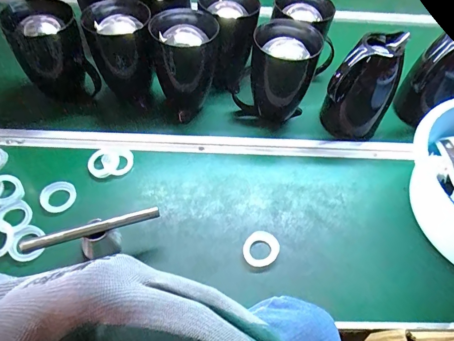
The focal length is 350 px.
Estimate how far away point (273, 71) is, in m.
0.67
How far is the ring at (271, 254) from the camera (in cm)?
58.0
